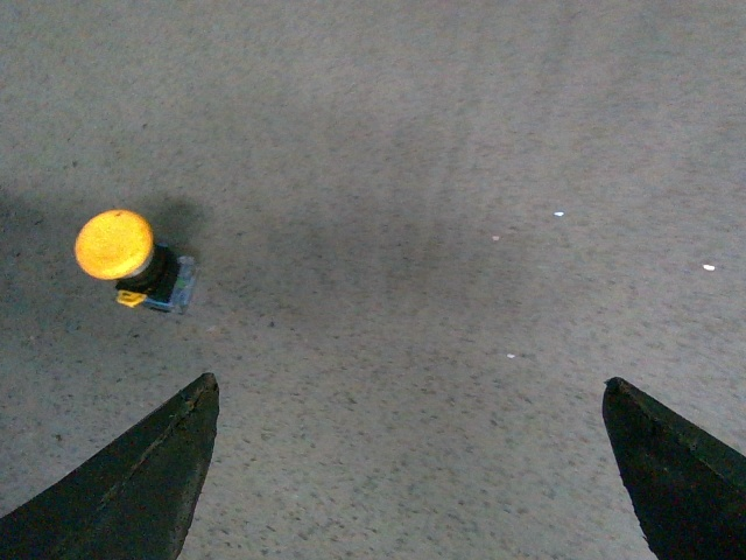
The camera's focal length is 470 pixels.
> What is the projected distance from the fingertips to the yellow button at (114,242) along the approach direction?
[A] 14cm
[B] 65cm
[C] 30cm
A
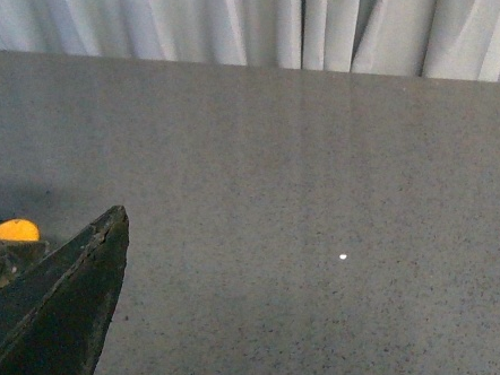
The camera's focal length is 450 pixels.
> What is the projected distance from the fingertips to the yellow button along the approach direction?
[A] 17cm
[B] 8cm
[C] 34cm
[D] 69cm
A
